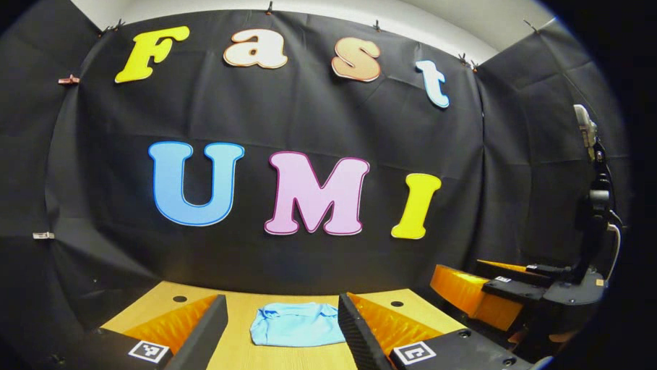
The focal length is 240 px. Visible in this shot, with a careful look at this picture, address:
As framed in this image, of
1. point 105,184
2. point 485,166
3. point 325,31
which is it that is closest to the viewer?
point 105,184

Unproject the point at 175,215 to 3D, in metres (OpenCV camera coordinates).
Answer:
(-0.494, 0.111, 0.642)

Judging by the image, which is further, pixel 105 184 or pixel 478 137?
pixel 478 137

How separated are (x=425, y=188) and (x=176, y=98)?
39.90 inches

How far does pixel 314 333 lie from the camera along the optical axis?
55.5 centimetres

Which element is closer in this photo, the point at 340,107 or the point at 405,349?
the point at 405,349

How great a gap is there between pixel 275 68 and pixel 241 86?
0.15m

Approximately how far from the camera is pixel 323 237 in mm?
808

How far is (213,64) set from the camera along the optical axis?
2.231ft

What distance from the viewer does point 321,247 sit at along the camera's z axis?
2.659 feet

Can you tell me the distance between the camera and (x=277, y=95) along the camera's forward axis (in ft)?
2.49

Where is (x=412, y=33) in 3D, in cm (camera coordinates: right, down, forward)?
(50.4, -92.8, 95.3)

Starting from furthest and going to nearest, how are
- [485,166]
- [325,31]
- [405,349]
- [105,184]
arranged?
[485,166]
[325,31]
[105,184]
[405,349]

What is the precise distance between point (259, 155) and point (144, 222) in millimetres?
494

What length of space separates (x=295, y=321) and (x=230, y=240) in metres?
0.38

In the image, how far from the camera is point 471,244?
3.155ft

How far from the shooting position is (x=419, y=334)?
0.08 metres

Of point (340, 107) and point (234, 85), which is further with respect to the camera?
point (340, 107)

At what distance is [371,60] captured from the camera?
85.6cm

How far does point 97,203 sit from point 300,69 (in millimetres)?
958

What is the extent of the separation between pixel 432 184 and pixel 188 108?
3.212 feet

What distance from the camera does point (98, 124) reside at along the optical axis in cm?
51.9

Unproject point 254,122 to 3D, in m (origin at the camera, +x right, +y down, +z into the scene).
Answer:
(-0.242, -0.239, 0.729)
